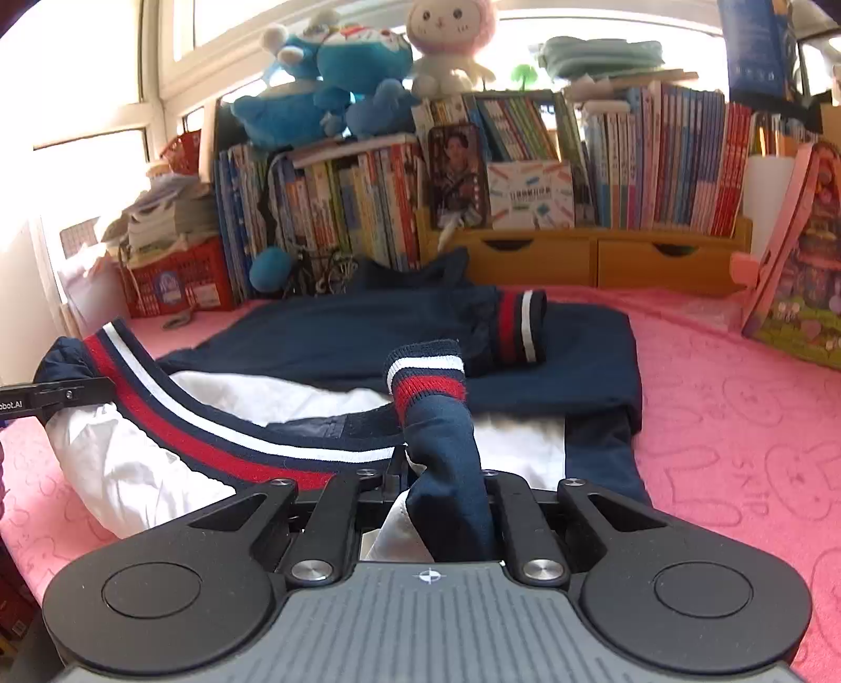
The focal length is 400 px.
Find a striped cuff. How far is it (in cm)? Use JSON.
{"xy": [518, 333], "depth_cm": 33.7}
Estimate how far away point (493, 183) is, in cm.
48.8
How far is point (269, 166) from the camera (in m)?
0.558
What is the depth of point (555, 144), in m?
0.497
